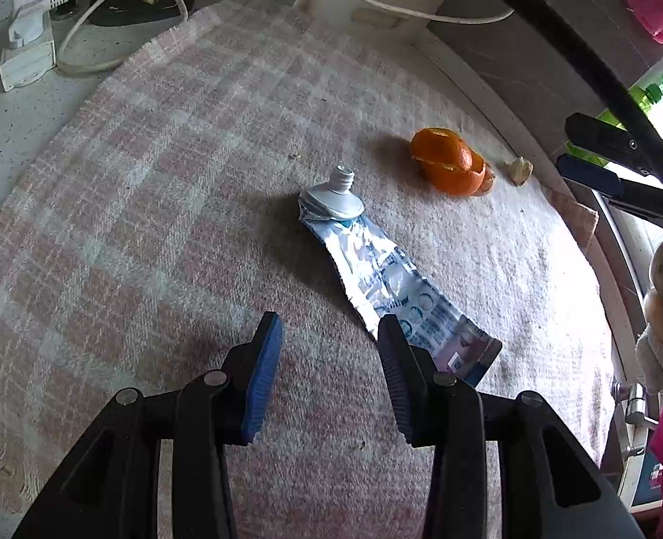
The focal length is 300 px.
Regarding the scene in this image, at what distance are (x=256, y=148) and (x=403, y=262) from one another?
117 millimetres

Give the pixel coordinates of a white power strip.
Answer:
[28, 49]

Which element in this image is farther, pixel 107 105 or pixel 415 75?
pixel 415 75

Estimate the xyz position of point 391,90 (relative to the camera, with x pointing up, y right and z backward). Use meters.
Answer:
(0.193, 0.067, -0.283)

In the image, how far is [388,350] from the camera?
103 millimetres

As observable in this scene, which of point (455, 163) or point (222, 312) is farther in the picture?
point (455, 163)

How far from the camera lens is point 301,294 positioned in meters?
0.15

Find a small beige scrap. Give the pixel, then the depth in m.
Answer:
(520, 170), 0.325 m

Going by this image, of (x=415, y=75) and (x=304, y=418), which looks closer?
(x=304, y=418)

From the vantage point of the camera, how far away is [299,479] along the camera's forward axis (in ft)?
0.38

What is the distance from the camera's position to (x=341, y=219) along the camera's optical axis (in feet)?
0.51

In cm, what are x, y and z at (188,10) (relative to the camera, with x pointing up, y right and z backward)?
(28.6, -16.0, -21.4)

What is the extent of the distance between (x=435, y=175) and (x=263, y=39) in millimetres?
208

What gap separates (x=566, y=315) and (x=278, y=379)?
320 millimetres

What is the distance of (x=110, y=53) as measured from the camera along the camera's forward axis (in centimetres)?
15.8

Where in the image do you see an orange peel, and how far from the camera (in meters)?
(449, 161), 0.212 meters

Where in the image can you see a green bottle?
(655,93)

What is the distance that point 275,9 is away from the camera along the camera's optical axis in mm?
243

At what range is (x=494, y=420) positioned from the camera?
6.6 centimetres

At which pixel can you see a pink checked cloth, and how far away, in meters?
(180, 181), 0.145 meters

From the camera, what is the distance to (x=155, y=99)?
153mm

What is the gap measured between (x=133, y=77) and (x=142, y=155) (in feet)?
0.26
